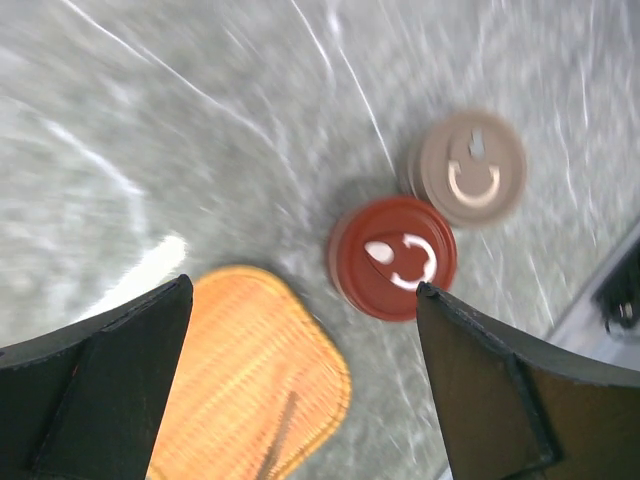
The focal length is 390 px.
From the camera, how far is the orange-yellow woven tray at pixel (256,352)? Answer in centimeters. roughly 38.0 centimeters
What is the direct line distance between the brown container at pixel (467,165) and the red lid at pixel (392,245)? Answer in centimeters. roughly 11.1 centimeters
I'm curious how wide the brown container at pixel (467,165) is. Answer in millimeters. roughly 113 millimeters
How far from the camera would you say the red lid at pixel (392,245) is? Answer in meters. roughly 0.350 meters
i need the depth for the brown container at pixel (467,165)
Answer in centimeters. roughly 37.3 centimeters
